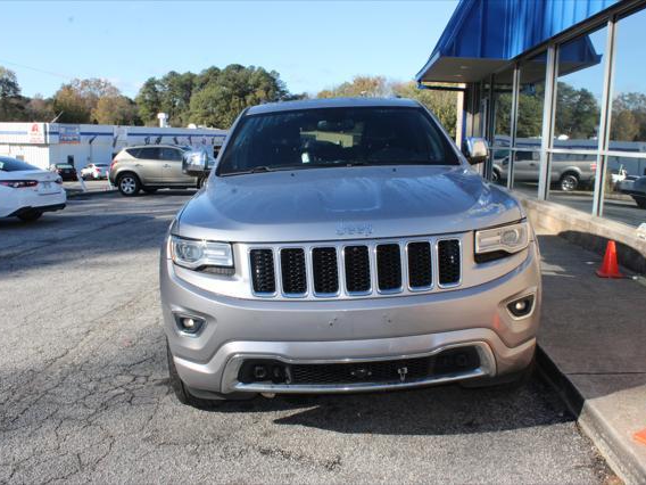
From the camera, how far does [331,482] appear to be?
284cm

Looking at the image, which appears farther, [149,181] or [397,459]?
[149,181]

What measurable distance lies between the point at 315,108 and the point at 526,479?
10.3ft

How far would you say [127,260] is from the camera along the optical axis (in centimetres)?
845

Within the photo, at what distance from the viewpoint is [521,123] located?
12.1m

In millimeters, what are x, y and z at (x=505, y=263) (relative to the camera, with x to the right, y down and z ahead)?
(902, 104, 3000)

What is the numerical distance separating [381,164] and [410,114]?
80 cm

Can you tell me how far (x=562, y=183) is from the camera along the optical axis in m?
9.50

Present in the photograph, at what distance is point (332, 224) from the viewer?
2.91 metres

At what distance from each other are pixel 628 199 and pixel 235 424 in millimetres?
5737

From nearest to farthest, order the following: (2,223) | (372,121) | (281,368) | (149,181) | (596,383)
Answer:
(281,368) → (596,383) → (372,121) → (2,223) → (149,181)

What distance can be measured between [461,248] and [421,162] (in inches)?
56.4

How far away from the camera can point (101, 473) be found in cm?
297

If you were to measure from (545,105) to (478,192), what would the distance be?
7774 mm

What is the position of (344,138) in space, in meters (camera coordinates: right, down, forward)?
(0.16, -0.77, 4.53)

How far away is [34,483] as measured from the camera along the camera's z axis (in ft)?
9.55

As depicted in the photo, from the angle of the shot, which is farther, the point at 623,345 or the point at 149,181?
the point at 149,181

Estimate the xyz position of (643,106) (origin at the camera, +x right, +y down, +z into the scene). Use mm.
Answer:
(3794, -1611, 7162)

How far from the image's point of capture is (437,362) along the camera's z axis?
2.90 meters

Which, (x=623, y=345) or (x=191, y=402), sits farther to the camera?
(x=623, y=345)

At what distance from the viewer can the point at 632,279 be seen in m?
5.99

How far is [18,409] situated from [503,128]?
39.0 ft

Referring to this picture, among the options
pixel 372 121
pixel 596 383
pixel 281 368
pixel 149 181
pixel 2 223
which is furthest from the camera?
pixel 149 181
